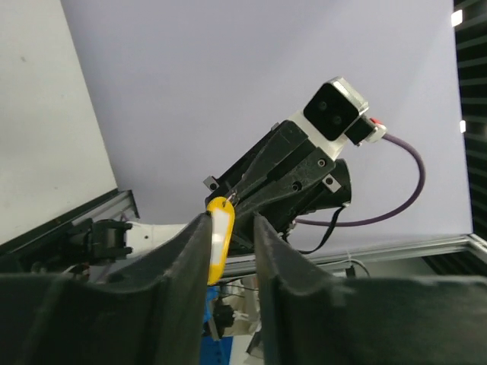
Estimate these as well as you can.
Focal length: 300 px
- How far does the camera sit from the yellow oval plastic key tag?
- 7.1 inches
- State the lateral offset of the yellow oval plastic key tag with respect to the gripper tips.
- Left: 0.3 inches
